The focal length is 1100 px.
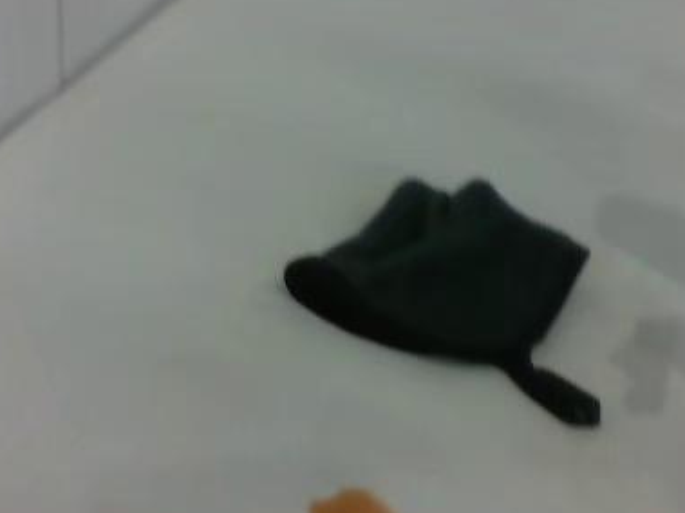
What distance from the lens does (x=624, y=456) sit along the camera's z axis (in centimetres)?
45.4

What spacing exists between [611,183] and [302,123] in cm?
17.6

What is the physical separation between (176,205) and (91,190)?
4.2 cm

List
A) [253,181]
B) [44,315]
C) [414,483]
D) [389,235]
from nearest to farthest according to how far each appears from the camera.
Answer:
[414,483] → [44,315] → [389,235] → [253,181]

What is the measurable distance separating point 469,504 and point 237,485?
0.089m

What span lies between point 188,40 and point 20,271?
0.790 ft

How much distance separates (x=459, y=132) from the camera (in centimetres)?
64.0

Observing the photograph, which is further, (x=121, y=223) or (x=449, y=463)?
(x=121, y=223)

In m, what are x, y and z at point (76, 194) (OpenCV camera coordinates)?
(-0.131, -0.031, 0.541)

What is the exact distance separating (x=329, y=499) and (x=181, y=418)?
0.069m

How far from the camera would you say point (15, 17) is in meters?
0.544

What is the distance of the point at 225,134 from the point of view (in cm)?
60.2

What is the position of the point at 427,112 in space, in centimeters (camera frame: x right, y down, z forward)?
(5.0, -8.5, 65.3)

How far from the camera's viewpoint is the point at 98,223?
1.724 ft

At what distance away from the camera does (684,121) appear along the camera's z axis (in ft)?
2.253

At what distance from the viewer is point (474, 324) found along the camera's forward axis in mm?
489

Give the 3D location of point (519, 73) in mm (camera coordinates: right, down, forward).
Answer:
(113, -117, 709)

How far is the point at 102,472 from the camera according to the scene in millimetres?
408

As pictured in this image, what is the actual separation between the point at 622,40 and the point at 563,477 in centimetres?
41.7

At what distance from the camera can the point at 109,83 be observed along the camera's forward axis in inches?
24.67

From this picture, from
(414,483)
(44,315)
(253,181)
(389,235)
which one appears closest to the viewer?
(414,483)

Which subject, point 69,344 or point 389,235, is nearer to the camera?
point 69,344
